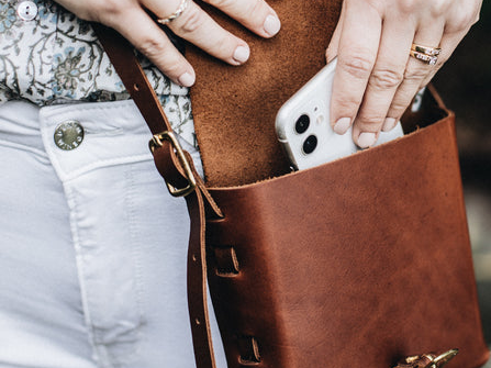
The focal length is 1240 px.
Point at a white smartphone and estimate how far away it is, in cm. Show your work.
Position in the image: (315, 124)
Edges: (287, 100), (350, 154)
Apparent size = sqrt((350 - 287)**2 + (154 - 100)**2) = 83 px
True size ~ 4.9 cm
Distance = focal length * true size / apparent size = 1240 * 4.9 / 83 = 73.2 cm
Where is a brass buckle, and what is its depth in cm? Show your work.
Position in the image: (181, 159)
Edges: (162, 131), (189, 193)
Apparent size = sqrt((189 - 162)**2 + (193 - 131)**2) = 68 px
True size ~ 3.9 cm
Distance = focal length * true size / apparent size = 1240 * 3.9 / 68 = 71.1 cm
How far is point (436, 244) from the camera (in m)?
0.806
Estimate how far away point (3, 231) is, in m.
0.781
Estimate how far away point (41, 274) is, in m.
0.785
